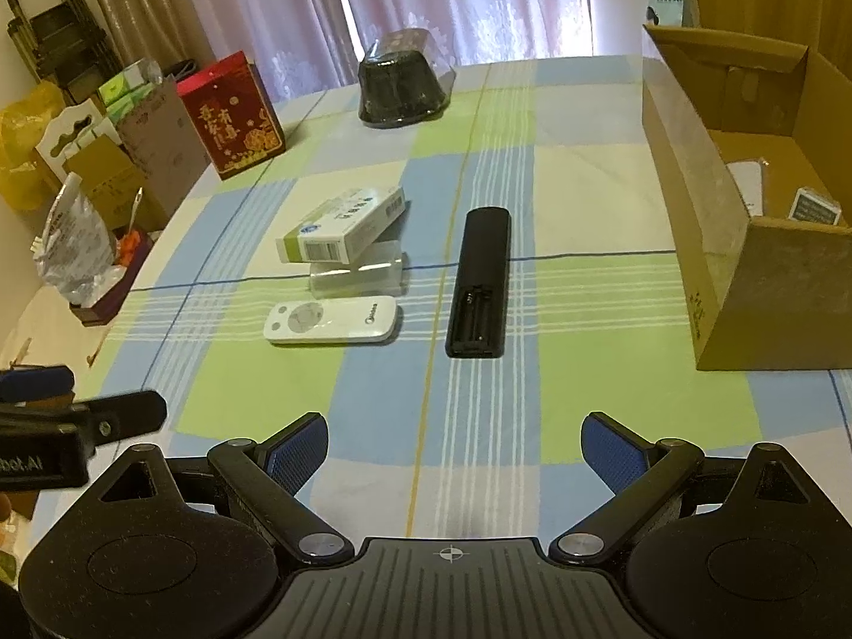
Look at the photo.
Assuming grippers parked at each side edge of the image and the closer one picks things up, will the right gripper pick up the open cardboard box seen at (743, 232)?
yes

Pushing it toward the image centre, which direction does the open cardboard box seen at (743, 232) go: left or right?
left

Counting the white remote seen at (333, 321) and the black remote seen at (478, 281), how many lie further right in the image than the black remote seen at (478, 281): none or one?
none

